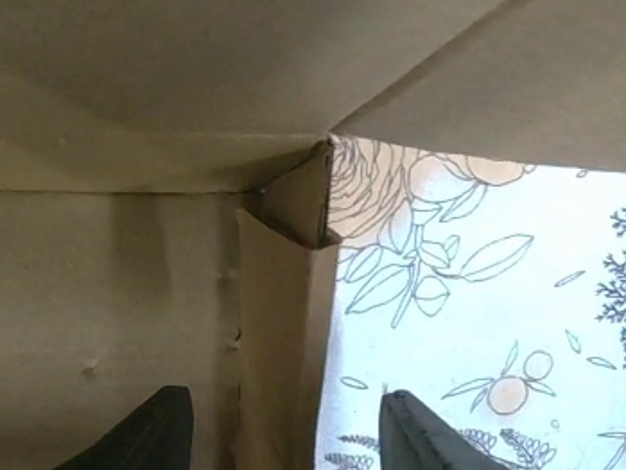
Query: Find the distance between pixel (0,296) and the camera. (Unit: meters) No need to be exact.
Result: around 0.15 meters
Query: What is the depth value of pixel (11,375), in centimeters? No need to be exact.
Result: around 16 centimeters
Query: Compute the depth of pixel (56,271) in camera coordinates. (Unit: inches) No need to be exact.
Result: around 6 inches
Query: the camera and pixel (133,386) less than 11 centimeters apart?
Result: no
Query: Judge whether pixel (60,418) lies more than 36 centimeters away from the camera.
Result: no
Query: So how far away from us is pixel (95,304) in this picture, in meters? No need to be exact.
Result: around 0.16 meters
